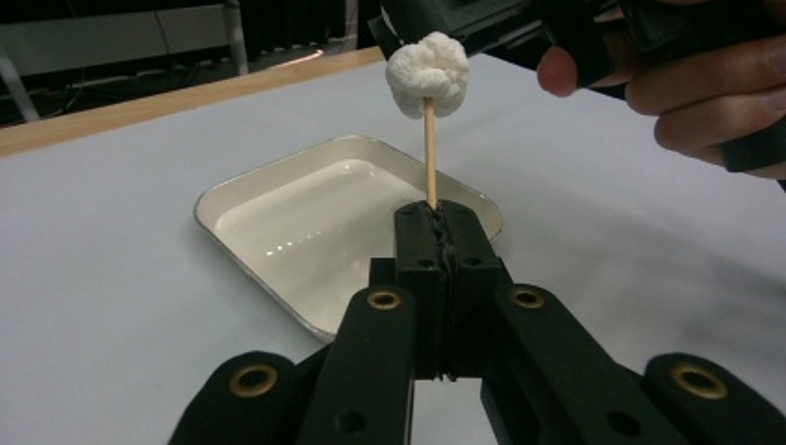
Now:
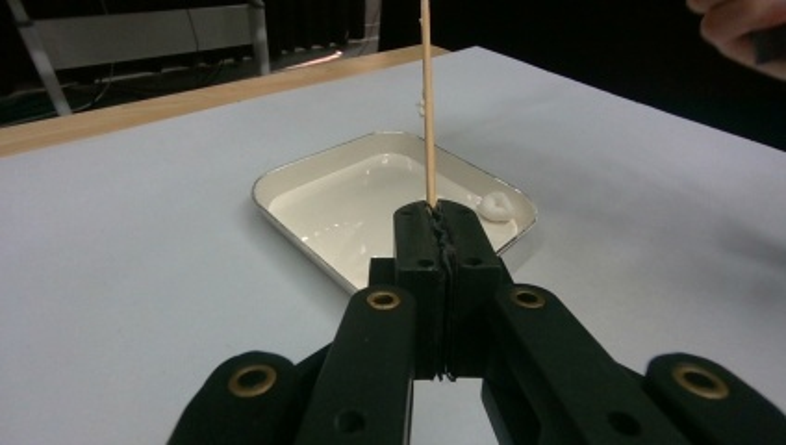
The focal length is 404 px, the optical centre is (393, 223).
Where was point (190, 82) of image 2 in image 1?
[166, 85]
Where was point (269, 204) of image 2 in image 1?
[214, 223]
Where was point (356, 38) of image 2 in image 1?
[337, 36]
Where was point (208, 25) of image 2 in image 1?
[182, 26]
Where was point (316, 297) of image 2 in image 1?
[259, 326]
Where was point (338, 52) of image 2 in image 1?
[319, 51]
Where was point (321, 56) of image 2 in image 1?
[302, 56]
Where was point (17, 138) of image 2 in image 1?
out of view
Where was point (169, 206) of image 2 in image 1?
[105, 228]
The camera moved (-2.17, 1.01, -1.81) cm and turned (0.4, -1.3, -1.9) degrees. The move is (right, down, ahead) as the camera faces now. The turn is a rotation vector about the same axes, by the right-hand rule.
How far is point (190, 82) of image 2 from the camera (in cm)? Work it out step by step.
In image 1: (166, 85)
Lens distortion: small
Without the rotation = (166, 85) rotated by (-0.4, 1.3, 1.9) degrees = (183, 83)
Disparity in x = 183 − 190 = -7 px, too small to triangulate
Depth by eye ≈ 184.0 cm
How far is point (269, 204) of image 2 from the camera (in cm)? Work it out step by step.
In image 1: (214, 223)
Lens distortion: small
Without the rotation = (214, 223) rotated by (-0.4, 1.3, 1.9) degrees = (225, 220)
Disparity in x = 225 − 269 = -44 px
Pixels from centre = 225 − 393 = -168 px
Depth = (focal length × move right − pixels from centre × move ahead) ÷ disparity = (404 × (-2.17) − (-168) × (-1.81)) ÷ (-44) = (-876.68 − 304.08) ÷ (-44) = -1180.76 ÷ (-44) = 26.8 cm
